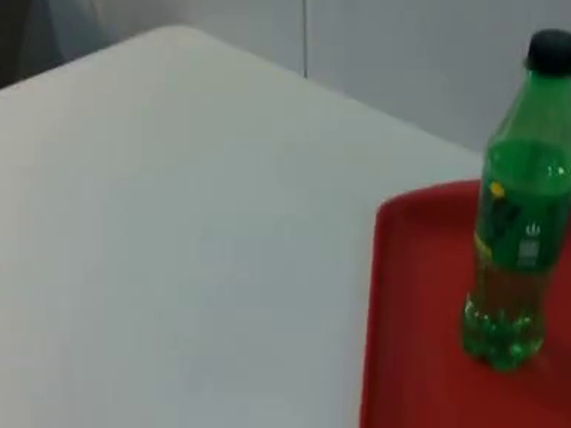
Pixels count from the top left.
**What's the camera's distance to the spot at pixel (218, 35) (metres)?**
1.078 metres

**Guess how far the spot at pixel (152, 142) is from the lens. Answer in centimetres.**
90.6 centimetres

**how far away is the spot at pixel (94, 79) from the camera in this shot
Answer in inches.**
39.9 inches

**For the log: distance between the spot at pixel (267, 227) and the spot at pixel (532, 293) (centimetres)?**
26.5 centimetres

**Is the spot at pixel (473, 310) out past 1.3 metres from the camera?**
no

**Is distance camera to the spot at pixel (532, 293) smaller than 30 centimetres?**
no

